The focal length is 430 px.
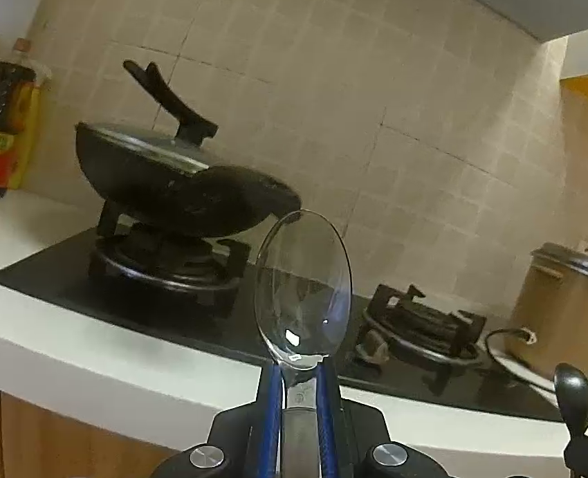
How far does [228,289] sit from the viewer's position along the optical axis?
1.883 feet

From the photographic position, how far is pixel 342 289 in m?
0.143

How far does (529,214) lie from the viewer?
3.183 ft

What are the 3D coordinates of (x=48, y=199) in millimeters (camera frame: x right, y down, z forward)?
(-508, -90, 780)

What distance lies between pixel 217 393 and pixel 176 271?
0.256m

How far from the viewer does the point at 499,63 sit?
2.933ft

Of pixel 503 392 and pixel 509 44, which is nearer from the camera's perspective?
pixel 503 392

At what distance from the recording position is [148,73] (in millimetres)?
464

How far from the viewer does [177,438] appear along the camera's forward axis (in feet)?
0.968

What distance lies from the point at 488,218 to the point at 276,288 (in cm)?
94.9

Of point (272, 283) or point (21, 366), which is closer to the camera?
point (272, 283)

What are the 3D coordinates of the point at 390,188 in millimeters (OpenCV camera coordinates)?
(210, -112, 911)

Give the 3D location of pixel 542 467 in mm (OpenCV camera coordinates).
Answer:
(274, 246, 360)

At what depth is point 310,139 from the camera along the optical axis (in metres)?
0.872

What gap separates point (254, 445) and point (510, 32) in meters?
1.126

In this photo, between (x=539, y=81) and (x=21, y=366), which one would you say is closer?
(x=21, y=366)

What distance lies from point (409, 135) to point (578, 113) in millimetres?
539

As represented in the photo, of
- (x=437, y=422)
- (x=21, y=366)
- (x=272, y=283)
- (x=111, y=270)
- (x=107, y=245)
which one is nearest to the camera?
(x=272, y=283)

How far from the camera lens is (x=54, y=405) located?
280 mm

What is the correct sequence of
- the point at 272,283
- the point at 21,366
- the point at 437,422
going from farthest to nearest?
the point at 437,422 > the point at 21,366 > the point at 272,283

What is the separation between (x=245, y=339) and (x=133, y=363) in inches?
5.64

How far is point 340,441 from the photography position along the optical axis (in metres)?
0.085

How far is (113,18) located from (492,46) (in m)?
0.870
